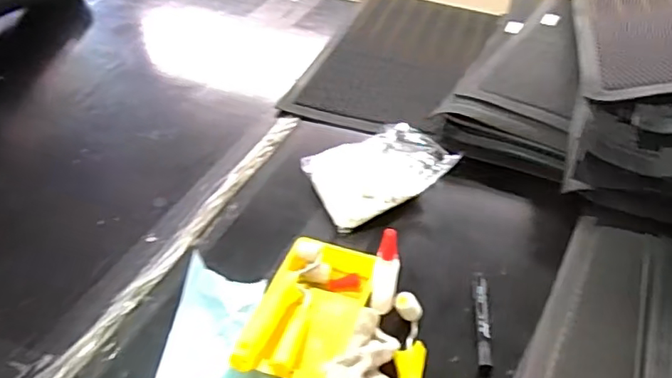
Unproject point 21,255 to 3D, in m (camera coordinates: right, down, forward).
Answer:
(-0.402, 0.085, 0.766)

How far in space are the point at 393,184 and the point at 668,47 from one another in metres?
0.485

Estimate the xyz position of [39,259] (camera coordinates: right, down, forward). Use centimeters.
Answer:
(-37.7, 9.0, 75.9)

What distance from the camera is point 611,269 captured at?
28.99 inches

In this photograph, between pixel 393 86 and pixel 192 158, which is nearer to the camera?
pixel 192 158

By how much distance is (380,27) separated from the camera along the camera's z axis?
1332 millimetres

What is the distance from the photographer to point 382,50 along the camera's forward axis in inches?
49.09

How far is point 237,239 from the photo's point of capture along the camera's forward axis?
2.582 ft

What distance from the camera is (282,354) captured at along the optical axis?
0.617 m

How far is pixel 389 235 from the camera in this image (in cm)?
64.7

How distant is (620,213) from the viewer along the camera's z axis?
862 millimetres

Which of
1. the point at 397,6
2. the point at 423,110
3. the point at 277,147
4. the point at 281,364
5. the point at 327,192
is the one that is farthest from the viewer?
the point at 397,6

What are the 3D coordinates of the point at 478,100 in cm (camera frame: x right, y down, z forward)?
(25.8, -15.9, 100.1)

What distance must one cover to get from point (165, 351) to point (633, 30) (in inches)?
33.98

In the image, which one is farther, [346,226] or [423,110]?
[423,110]

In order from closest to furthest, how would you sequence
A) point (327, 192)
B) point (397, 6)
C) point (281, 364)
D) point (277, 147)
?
point (281, 364) → point (327, 192) → point (277, 147) → point (397, 6)

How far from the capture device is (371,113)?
1073 millimetres

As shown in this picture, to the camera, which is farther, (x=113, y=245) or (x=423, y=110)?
(x=423, y=110)

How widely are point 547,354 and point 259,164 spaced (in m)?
0.529

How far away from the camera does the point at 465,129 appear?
961 millimetres

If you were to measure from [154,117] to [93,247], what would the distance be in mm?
340

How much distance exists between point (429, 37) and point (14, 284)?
0.958 meters

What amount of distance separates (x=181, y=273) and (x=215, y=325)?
9.3 centimetres
